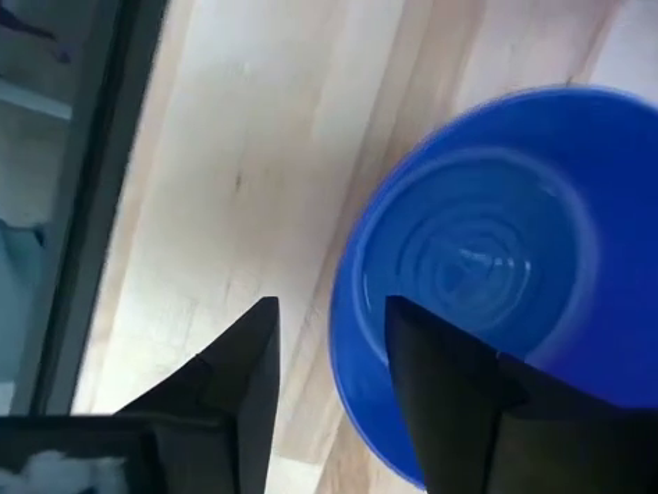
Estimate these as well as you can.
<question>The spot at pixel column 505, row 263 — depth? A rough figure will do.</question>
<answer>0.17 m</answer>
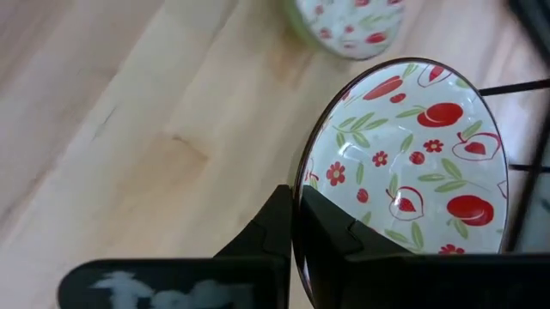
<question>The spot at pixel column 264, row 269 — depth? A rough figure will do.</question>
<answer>0.04 m</answer>
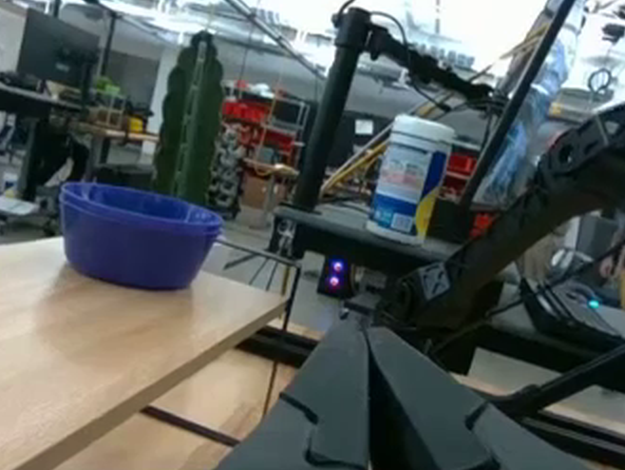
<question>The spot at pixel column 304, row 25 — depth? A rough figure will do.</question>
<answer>4.11 m</answer>
